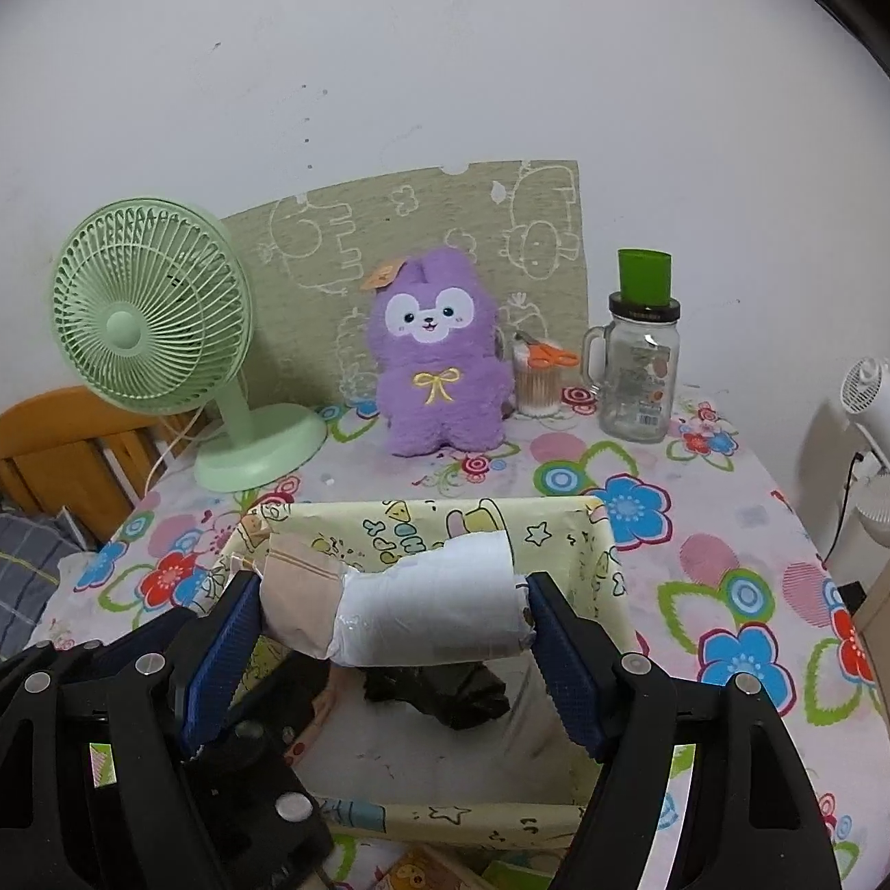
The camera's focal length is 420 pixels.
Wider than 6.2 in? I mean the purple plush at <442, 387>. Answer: no
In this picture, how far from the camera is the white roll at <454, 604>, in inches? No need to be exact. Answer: 4 in
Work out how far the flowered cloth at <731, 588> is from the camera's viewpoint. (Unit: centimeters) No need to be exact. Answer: 22 cm
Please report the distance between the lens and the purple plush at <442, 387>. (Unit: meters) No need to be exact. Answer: 0.39 m
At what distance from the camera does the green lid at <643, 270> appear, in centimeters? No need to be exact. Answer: 29 cm
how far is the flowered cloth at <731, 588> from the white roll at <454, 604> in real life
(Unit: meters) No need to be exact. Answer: 0.26 m
